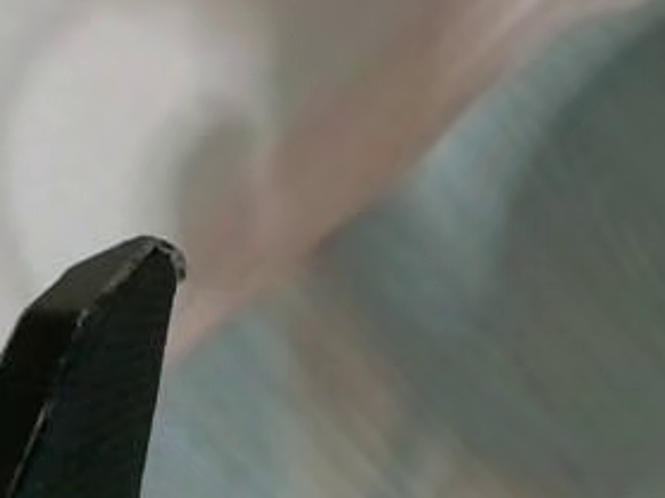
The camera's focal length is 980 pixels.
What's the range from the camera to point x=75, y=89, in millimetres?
294 millimetres
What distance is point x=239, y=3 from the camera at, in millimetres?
271 millimetres
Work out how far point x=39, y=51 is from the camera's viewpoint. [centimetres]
29 centimetres
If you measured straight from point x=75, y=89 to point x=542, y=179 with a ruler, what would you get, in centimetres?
46 centimetres
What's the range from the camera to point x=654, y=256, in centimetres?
69 centimetres
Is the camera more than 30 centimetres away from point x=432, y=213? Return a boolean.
True
